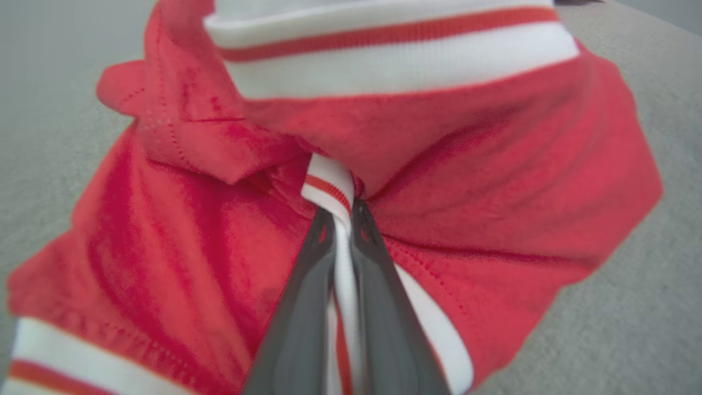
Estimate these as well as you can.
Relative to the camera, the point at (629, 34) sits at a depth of 23 centimeters.
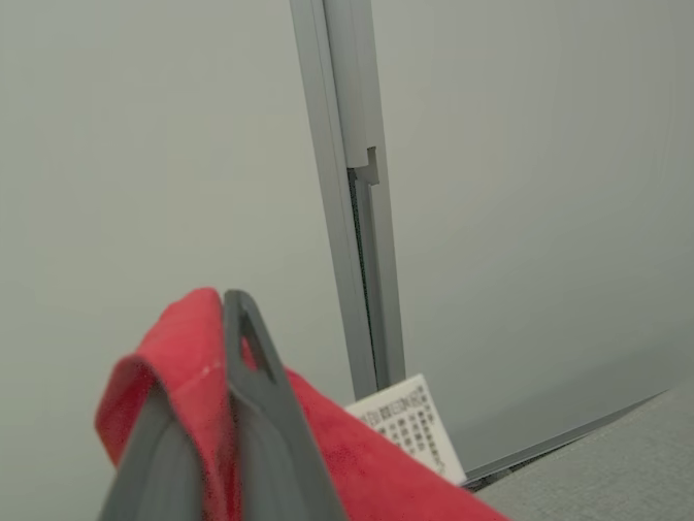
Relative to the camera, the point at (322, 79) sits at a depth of 42 centimeters.
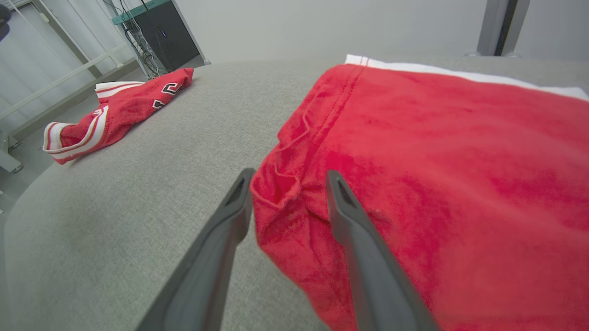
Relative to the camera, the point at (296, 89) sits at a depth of 28 centimeters.
